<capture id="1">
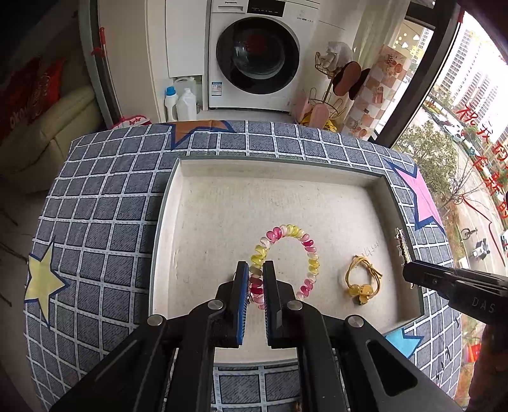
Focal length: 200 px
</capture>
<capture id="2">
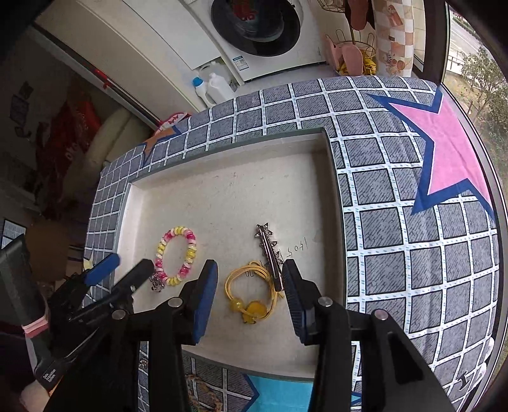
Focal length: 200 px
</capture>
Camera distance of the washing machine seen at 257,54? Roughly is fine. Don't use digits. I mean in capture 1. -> seven hundred eighty-six millimetres
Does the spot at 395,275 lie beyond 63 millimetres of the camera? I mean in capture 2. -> yes
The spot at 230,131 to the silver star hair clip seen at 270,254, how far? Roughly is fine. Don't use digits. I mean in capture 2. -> one hundred seventy-three millimetres
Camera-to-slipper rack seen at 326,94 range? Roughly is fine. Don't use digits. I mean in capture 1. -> one thousand eight millimetres
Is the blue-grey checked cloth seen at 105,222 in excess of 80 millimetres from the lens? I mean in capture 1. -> yes
